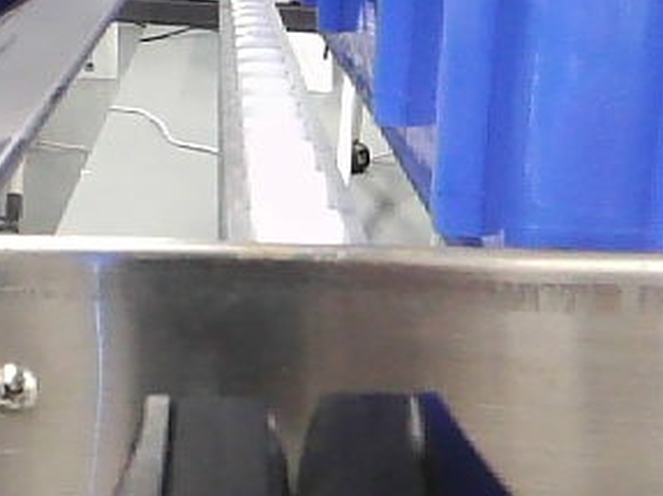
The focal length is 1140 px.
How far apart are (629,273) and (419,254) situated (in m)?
0.04

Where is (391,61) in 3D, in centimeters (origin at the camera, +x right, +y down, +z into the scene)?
(1.8, -5.7, 34.3)

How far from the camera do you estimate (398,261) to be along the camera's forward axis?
0.21 m

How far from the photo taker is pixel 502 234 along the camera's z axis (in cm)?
25.7

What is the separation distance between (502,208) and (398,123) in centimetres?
9.8

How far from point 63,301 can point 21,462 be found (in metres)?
0.03

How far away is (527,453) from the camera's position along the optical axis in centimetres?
22.1

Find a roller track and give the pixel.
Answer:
(271,109)

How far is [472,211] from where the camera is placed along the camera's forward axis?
0.27 meters

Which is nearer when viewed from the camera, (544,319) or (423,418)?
(423,418)

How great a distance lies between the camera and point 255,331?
214mm

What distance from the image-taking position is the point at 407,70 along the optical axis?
1.085 ft

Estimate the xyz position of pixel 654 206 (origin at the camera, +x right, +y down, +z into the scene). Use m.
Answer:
(0.066, -0.009, 0.238)

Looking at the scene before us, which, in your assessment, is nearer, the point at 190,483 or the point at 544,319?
the point at 190,483

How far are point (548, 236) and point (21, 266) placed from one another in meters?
0.11

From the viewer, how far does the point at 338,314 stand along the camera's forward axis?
21.5cm

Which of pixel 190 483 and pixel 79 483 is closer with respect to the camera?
pixel 190 483

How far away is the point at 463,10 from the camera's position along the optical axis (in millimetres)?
252

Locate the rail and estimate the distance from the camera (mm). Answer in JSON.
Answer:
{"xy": [580, 409], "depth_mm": 222}
